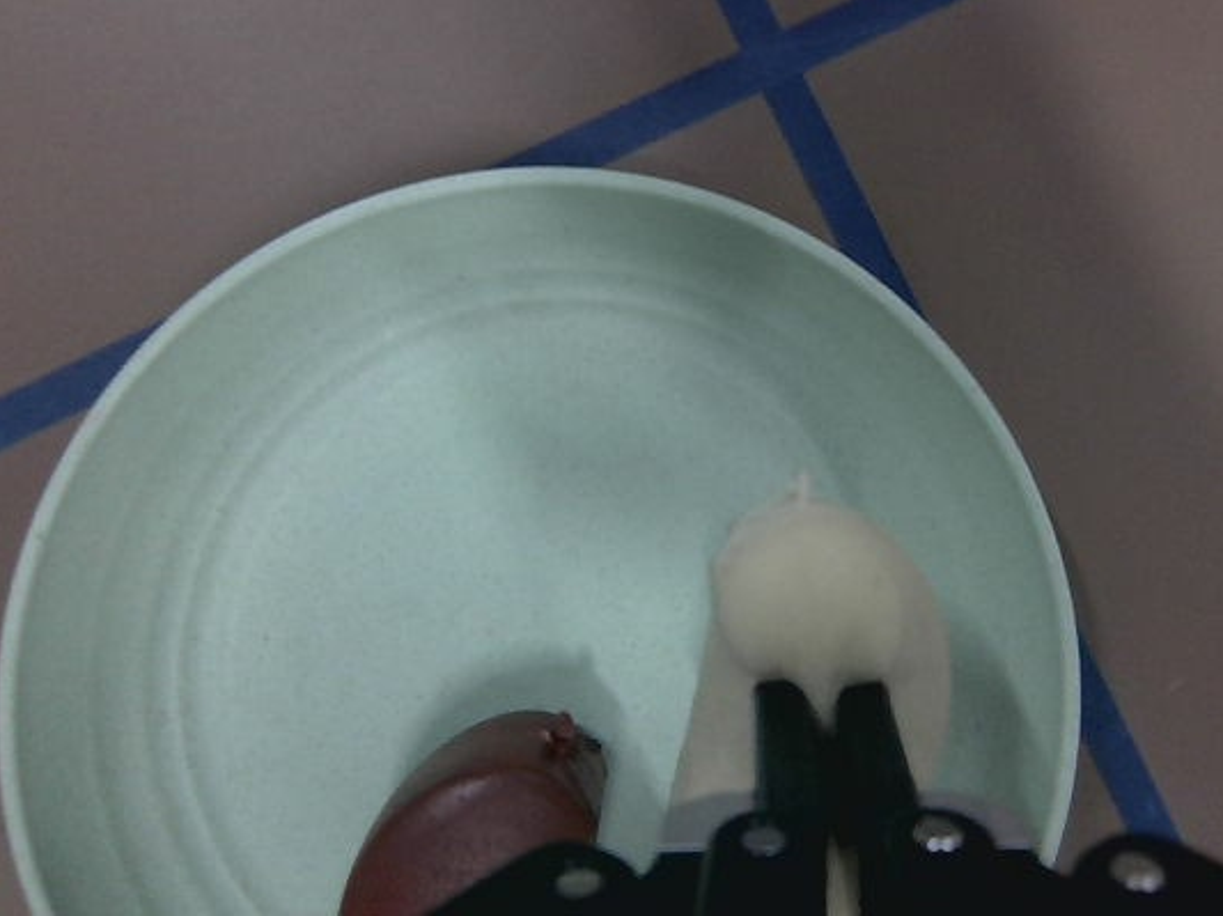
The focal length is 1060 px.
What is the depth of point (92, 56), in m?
0.220
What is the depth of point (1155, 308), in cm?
23.6
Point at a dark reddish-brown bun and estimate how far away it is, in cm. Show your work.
Location: (512, 788)
Opposite edges: (356, 859), (601, 754)
Span in pixels = √((601 - 356)² + (859 - 754)²) = 267 px
Actual span ≈ 4.8 cm
Depth = focal length × actual span / span in pixels = 1060 × 4.8 / 267 = 19.1 cm
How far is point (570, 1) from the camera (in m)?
0.228
